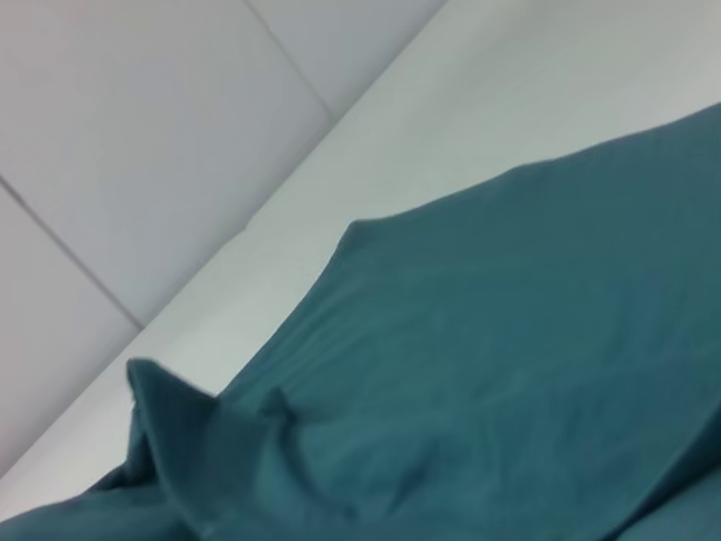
**What's the distance from my viewpoint to the spot at (383, 56) (millimetres)?**
1293 mm

**Check which of the spot at (389, 157) and the spot at (549, 158) is farther from the camera.**
The spot at (389, 157)

**What's the range from the camera to the spot at (127, 163) (millimetres)?**
1058 mm

